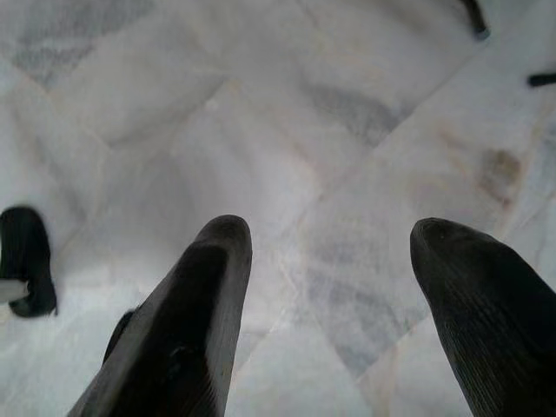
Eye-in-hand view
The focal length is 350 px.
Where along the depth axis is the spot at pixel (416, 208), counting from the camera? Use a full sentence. The estimated depth of the spot at pixel (416, 208) from the camera is 681 millimetres.
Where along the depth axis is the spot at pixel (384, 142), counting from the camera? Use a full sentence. The estimated depth of the spot at pixel (384, 142) from the camera is 672 millimetres.
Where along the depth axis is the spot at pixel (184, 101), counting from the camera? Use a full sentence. The estimated depth of the spot at pixel (184, 101) from the camera is 634 millimetres.
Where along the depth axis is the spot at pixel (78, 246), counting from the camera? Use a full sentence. The estimated depth of the spot at pixel (78, 246) from the camera is 620 millimetres.
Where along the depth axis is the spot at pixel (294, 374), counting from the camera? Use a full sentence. The estimated depth of the spot at pixel (294, 374) from the camera is 668 millimetres.
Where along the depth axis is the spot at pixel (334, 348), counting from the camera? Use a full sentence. The estimated depth of the spot at pixel (334, 348) from the camera is 673 millimetres.
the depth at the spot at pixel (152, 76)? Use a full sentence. The depth of the spot at pixel (152, 76) is 628 millimetres.
